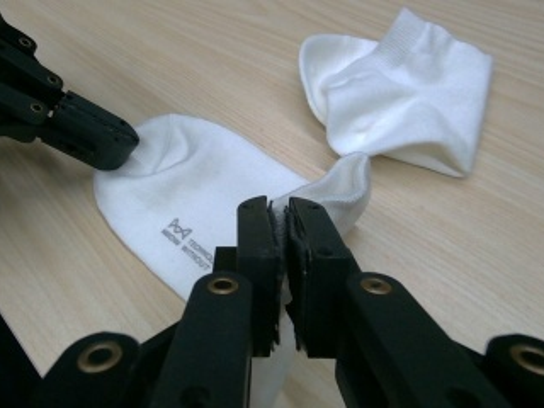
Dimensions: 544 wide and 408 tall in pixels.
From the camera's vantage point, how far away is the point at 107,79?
9.24 inches

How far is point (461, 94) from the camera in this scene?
18.9 centimetres

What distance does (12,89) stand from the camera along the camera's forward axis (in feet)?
0.496

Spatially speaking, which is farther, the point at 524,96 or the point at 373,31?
the point at 373,31

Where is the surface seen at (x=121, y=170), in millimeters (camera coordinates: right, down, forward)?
(-79, -17, 189)

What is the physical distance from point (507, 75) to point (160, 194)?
0.203 meters

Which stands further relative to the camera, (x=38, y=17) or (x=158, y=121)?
(x=38, y=17)

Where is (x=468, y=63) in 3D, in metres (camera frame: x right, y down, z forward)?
(0.102, -0.073, 0.199)

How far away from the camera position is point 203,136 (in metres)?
0.195

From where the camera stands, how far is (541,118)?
199 millimetres

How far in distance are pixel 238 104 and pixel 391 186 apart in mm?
97

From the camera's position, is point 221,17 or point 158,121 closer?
point 158,121

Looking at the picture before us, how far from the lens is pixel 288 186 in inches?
7.17

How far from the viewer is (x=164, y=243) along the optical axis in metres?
0.168

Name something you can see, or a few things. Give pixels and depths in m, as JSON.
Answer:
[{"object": "cuff", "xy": [405, 84], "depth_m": 0.193}]

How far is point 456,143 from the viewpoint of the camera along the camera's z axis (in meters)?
0.176

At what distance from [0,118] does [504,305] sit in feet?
0.704

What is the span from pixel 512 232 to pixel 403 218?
45 mm
